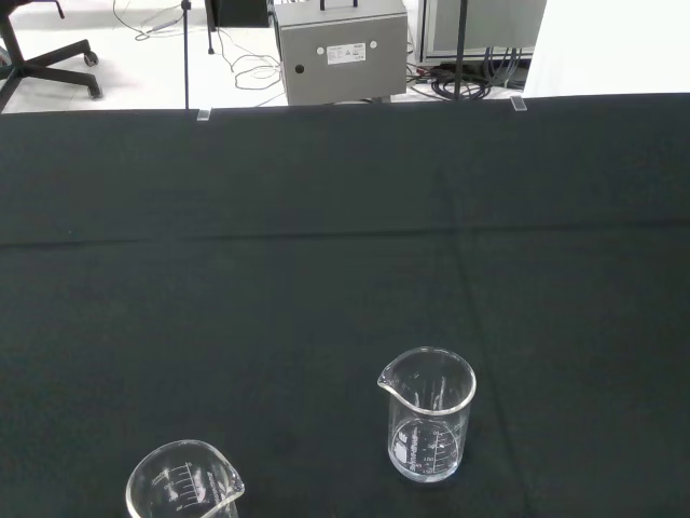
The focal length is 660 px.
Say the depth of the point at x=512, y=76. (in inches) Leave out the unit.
92.3

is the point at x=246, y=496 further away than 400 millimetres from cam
yes

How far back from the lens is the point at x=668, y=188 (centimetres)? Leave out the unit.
87.3

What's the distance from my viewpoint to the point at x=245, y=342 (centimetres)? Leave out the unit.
67.0

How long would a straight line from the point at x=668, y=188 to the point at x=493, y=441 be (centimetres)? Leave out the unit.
48.7

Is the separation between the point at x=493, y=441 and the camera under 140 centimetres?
yes

